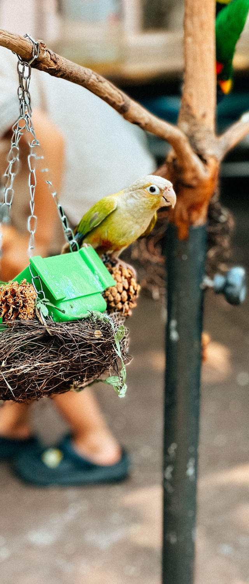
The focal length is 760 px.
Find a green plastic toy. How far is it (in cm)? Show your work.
Location: (71, 283)
Endpoints: (20, 272), (114, 285)
Size in pixels = √((114 − 20)² + (285 − 272)²) = 95 px
Actual size ≈ 10.5 cm
Distance = focal length × actual size ÷ size in pixels = 760 × 10.5 ÷ 95 = 84.0 cm
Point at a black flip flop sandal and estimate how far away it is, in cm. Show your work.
Location: (66, 466)
Endpoints: (13, 464), (128, 471)
Size in pixels = √((128 − 13)² + (471 − 464)²) = 115 px
Actual size ≈ 23.5 cm
Distance = focal length × actual size ÷ size in pixels = 760 × 23.5 ÷ 115 = 155.3 cm
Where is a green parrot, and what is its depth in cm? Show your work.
Location: (124, 215)
Endpoints: (64, 251), (170, 184)
Size in pixels = √((170 − 64)² + (251 − 184)²) = 125 px
Actual size ≈ 14.5 cm
Distance = focal length × actual size ÷ size in pixels = 760 × 14.5 ÷ 125 = 88.2 cm
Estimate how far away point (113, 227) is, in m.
0.885
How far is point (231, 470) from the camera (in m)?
1.583
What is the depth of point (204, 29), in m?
1.016
